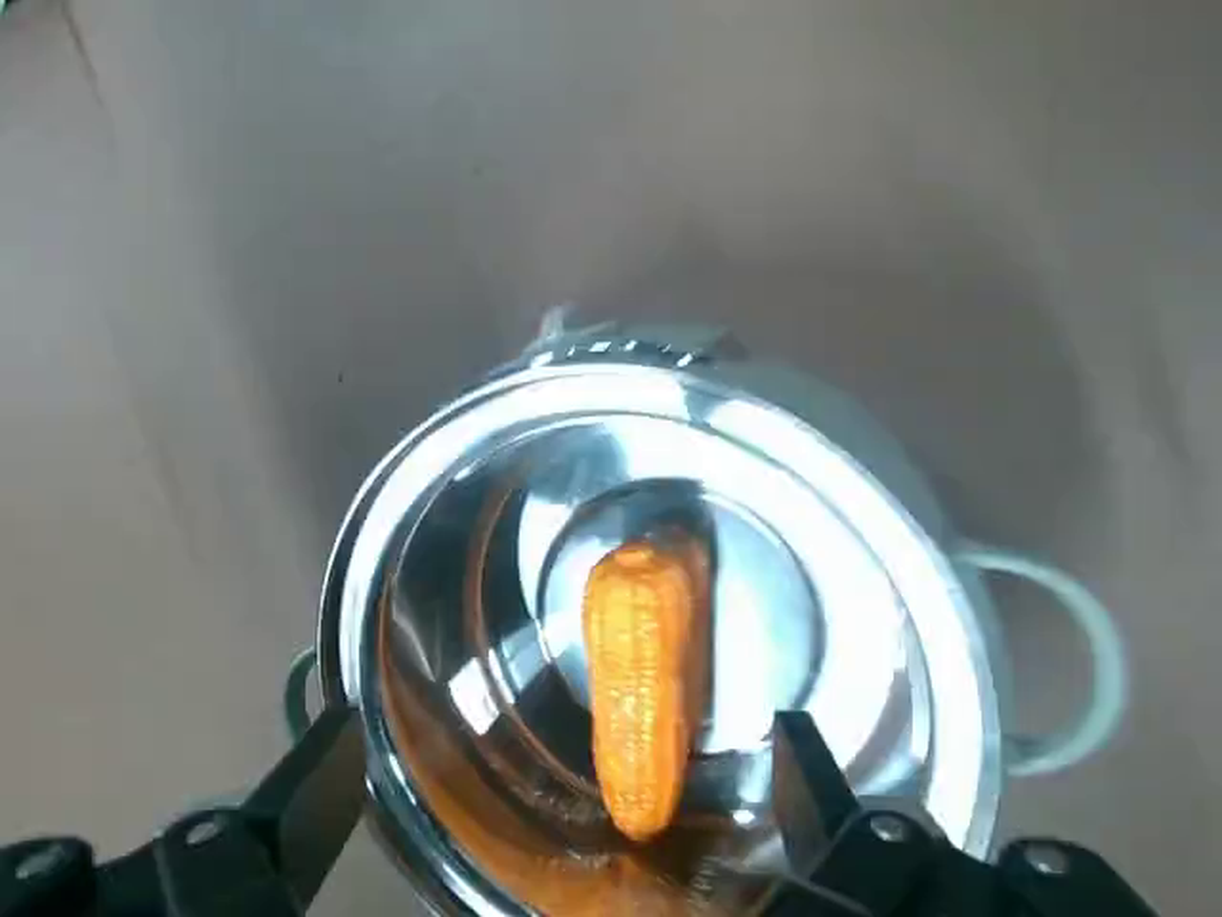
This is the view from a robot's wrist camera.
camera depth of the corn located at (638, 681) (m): 0.294
